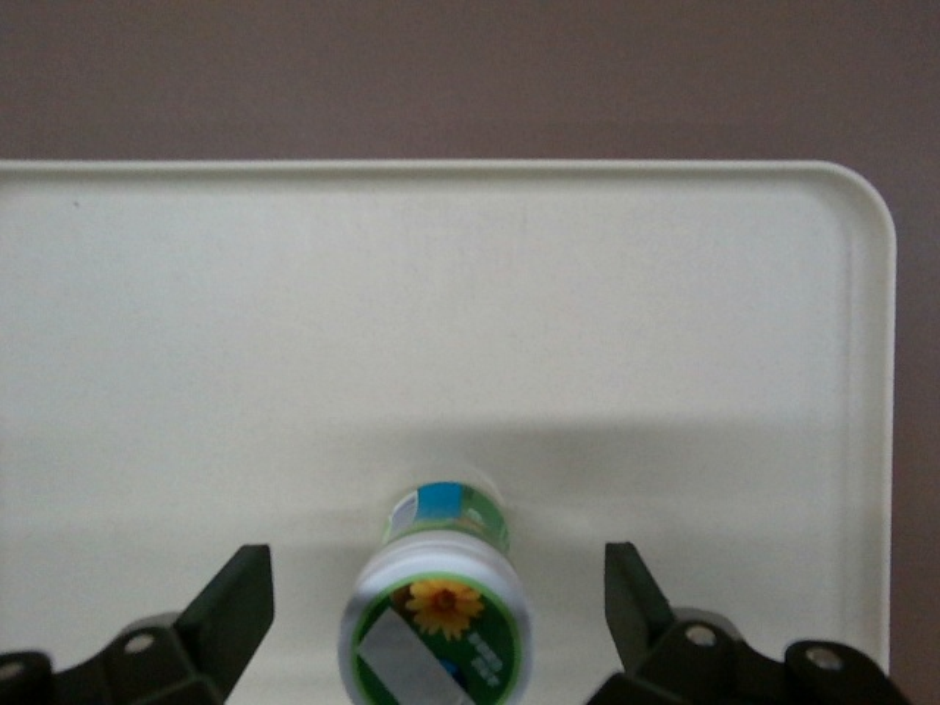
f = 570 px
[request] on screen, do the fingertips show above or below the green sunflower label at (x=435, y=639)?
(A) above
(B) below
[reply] A
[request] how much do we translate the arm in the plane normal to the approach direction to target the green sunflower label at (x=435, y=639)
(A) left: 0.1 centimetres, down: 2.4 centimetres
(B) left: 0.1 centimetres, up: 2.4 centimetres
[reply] A
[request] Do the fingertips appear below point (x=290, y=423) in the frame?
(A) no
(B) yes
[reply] B
